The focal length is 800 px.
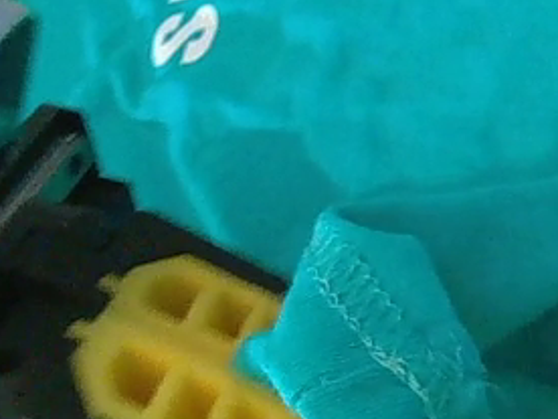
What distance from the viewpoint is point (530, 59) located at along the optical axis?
234 mm

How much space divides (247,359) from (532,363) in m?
0.073

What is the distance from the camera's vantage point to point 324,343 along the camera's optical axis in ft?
0.315

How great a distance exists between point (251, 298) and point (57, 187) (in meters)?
0.054

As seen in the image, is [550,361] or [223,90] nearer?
[550,361]

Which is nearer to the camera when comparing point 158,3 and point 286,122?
point 286,122

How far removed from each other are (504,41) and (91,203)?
0.437ft

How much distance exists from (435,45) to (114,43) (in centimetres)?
19.2

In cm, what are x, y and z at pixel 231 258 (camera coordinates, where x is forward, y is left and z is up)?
(17.2, 1.0, -1.0)

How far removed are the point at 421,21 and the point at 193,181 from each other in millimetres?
113

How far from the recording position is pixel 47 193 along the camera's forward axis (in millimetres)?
183

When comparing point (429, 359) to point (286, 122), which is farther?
point (286, 122)

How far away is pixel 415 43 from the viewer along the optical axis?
0.269 meters

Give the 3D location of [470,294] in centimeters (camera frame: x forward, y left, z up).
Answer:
(14.3, -3.5, -1.6)

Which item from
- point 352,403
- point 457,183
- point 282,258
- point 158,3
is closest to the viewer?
point 352,403

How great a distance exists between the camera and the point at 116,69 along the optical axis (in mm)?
391

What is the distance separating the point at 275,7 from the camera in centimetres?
32.6

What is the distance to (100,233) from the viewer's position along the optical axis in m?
0.169

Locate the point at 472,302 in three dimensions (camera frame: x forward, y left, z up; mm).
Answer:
(143, -36, -17)

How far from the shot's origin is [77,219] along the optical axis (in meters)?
0.170

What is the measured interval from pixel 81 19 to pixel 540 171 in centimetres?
28.3

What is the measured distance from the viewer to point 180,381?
0.151 meters

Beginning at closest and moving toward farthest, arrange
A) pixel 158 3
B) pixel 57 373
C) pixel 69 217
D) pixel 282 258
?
pixel 57 373, pixel 69 217, pixel 282 258, pixel 158 3
